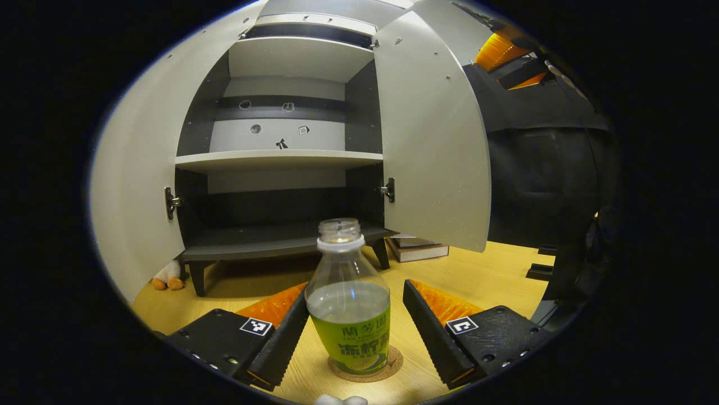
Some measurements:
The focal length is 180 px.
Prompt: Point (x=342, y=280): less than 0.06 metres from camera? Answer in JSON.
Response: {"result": false}

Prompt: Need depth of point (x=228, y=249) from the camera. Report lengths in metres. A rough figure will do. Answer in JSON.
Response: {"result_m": 0.28}

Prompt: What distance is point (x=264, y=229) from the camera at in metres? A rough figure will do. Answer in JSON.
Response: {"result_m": 0.45}

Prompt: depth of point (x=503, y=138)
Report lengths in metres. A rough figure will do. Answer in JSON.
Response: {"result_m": 0.85}

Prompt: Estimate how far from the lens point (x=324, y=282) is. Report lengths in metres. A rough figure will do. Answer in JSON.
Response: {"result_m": 0.11}

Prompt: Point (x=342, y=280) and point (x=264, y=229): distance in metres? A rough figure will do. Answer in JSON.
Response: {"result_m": 0.42}

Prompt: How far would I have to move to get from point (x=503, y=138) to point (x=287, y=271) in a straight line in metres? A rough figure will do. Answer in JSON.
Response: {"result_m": 1.45}

